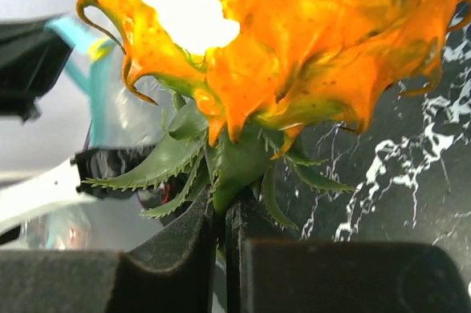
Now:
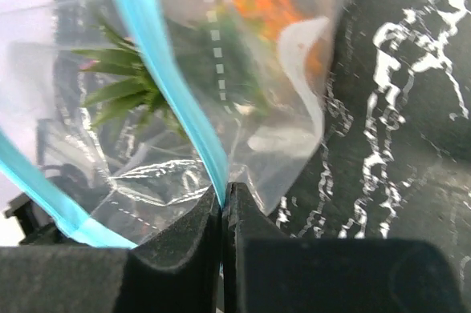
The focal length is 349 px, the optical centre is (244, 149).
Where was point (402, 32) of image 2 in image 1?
[395, 151]
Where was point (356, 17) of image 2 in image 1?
[370, 124]
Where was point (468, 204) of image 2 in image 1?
hidden
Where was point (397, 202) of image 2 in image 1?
hidden
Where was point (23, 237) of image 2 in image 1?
[80, 183]
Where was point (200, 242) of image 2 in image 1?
on the gripper
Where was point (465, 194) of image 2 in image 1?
hidden
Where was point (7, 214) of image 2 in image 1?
[72, 162]
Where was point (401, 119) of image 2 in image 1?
[373, 209]
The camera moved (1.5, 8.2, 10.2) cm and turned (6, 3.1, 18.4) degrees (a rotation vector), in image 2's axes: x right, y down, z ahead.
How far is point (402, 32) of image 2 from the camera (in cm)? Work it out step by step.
Same point in image 1: (395, 151)
Lens distortion: small
Without the rotation = (395, 151) rotated by (-6, -3.1, -18.4) degrees = (372, 143)
Shift in y = 143 − 32 = 111 px
Pixels from centre = 143 − 149 = -6 px
Depth = (focal length × move down − pixels from centre × move ahead) ÷ shift = (349 × 8.2 − (-6) × 10.2) ÷ 111 = (2861.8 − (-61.2)) ÷ 111 = 2923 ÷ 111 = 26.3 cm
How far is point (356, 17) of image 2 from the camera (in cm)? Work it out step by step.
Same point in image 1: (370, 124)
Lens distortion: small
Without the rotation = (370, 124) rotated by (-6, -3.1, -18.4) degrees = (340, 126)
Shift in y = 126 − 17 = 109 px
Pixels from centre = 126 − 149 = -23 px
Depth = (focal length × move down − pixels from centre × move ahead) ÷ shift = (349 × 8.2 − (-23) × 10.2) ÷ 109 = (2861.8 − (-234.6)) ÷ 109 = 3096.4 ÷ 109 = 28.4 cm
